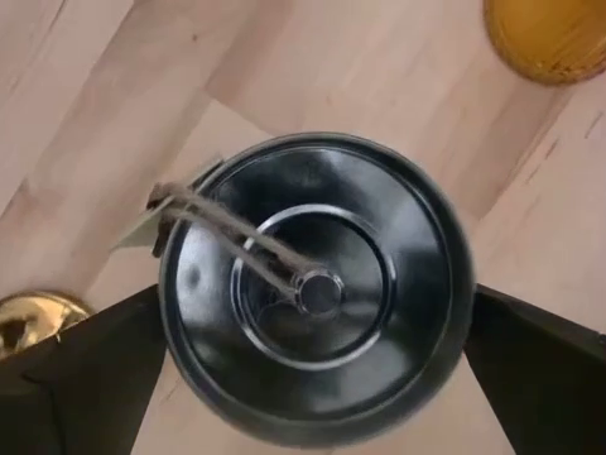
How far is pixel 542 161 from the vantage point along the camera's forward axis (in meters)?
0.197

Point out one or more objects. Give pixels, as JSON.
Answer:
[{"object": "silvery clear-glass cylinder holder", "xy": [314, 302]}]

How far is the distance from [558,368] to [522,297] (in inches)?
5.23

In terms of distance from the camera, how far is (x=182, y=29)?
179 mm

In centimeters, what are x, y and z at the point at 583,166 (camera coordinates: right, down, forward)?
(13.1, -2.9, 19.9)

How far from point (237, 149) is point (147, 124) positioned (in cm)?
4.2

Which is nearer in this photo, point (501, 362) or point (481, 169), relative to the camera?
point (501, 362)

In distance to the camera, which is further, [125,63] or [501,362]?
[125,63]

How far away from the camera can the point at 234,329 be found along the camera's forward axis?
0.093m

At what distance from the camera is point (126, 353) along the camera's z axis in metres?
0.082

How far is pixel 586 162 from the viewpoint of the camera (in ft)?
0.653

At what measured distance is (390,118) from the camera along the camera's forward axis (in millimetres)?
189

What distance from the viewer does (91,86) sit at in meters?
0.176

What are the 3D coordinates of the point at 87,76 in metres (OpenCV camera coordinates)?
(-0.096, -0.067, 0.176)

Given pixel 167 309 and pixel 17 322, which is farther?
pixel 17 322

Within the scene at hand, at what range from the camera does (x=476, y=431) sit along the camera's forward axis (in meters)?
0.198

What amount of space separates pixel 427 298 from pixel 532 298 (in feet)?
0.424

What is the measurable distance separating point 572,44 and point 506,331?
0.485 ft
